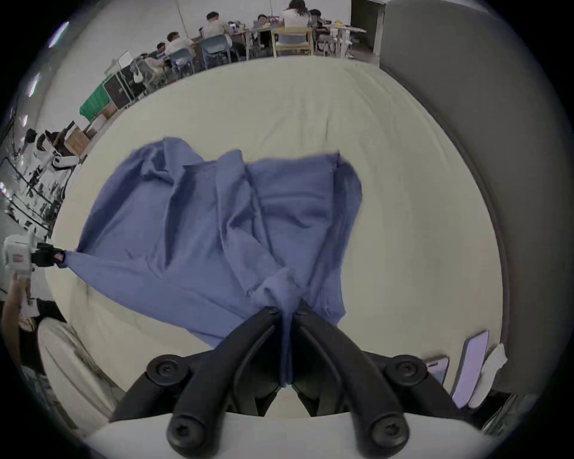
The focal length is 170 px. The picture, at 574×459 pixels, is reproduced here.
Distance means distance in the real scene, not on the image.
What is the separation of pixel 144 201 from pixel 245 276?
21.4 centimetres

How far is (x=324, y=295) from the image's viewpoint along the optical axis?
0.19m

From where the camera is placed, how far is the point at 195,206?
203 millimetres

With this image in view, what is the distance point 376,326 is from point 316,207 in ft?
0.57

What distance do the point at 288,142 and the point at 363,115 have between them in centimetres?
21.4

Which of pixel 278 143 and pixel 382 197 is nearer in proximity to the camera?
pixel 382 197

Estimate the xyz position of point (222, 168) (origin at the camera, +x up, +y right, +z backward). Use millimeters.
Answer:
(83, -88, -212)

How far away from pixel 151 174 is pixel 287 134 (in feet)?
0.87

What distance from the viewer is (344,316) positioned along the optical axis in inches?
6.85

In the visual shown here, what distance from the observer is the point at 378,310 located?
17.2cm

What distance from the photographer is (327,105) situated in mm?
340

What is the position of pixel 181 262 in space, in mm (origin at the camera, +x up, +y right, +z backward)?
(-45, -147, -205)

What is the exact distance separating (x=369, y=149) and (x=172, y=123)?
1.794 ft

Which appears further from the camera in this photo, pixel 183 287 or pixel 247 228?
pixel 247 228

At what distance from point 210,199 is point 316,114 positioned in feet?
0.99

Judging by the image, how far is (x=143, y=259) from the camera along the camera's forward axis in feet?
0.64

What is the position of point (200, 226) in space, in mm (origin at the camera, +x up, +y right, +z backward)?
(5, -123, -223)

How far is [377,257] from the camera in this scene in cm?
19.7

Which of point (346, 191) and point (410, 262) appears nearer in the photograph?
point (410, 262)

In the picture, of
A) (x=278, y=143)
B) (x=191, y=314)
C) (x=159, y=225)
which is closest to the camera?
(x=191, y=314)

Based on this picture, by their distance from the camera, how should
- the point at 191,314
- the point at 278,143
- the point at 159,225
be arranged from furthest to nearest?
the point at 278,143, the point at 159,225, the point at 191,314

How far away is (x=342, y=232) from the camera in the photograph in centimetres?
21.6

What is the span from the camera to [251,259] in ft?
0.59
